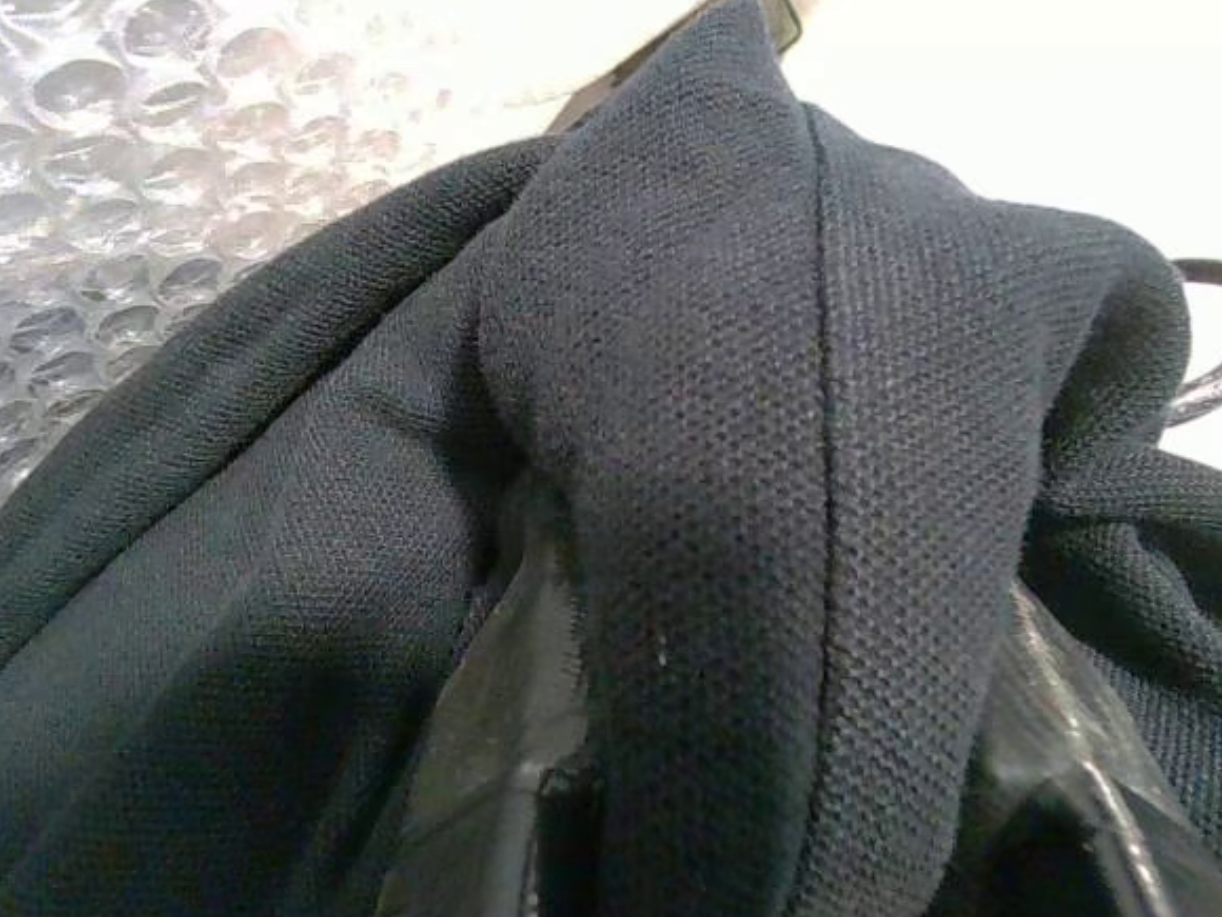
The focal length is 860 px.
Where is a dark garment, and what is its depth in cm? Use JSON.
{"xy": [831, 393], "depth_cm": 5.5}
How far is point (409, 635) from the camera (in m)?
0.083
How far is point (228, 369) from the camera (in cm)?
10.1
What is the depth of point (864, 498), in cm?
5.4
